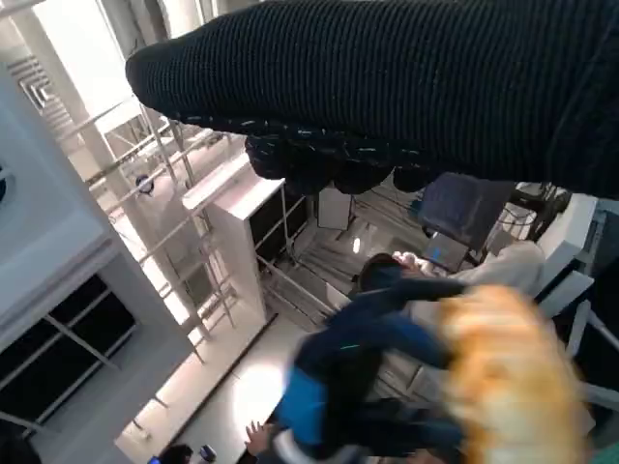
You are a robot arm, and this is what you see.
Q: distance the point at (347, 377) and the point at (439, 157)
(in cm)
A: Roughly 18.4cm.
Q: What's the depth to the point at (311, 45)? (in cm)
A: Roughly 6.6cm.
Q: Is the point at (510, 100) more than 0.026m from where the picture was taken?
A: Yes.
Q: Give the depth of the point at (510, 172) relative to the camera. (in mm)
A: Roughly 62mm.
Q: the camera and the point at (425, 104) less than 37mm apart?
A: No.
